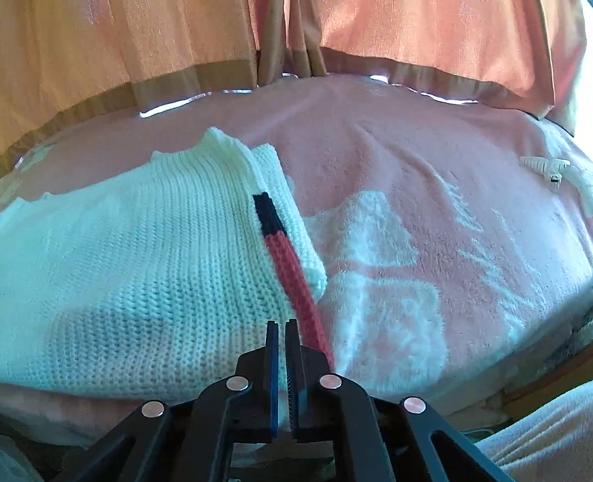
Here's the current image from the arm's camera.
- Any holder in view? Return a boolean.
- false
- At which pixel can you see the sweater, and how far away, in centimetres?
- (124, 266), 15.6 cm
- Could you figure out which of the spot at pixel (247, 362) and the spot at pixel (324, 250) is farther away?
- My answer is the spot at pixel (324, 250).
